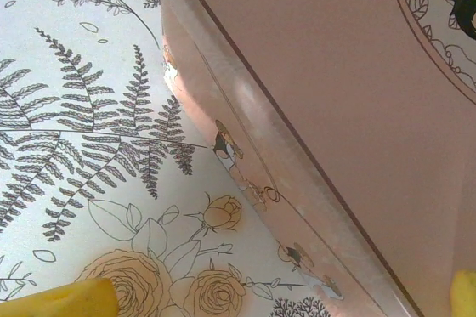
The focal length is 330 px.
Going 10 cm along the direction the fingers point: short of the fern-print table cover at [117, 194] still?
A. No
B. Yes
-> A. No
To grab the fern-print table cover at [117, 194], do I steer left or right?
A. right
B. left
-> B. left
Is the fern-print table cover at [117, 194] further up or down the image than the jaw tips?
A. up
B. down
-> A. up
